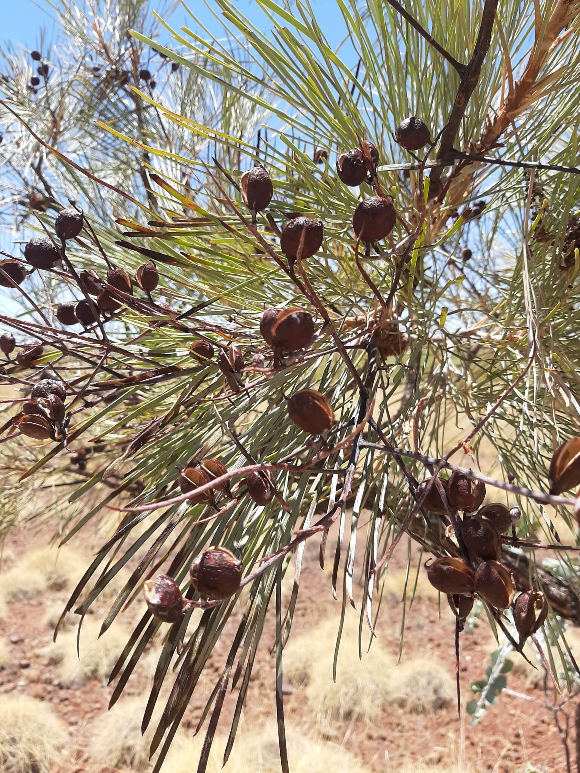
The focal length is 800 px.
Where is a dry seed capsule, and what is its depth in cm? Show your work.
Pixel: (529, 613)
Endpoints: (521, 643), (536, 590)
Span in the image = sqrt((536 - 521)^2 + (643 - 590)^2) = 55 px
Physical span ≈ 2.4 cm
Depth = focal length * physical span / span in the image = 800 * 2.4 / 55 = 34.9 cm
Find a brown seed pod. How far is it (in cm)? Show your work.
Pixel: (216, 573)
Endpoints: (193, 584), (240, 561)
Span in the image = sqrt((240 - 193)^2 + (584 - 561)^2) = 52 px
Physical span ≈ 2.0 cm
Depth = focal length * physical span / span in the image = 800 * 2.0 / 52 = 30.8 cm
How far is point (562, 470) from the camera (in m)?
0.30
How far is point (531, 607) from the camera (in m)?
0.35
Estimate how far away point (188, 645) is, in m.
0.44
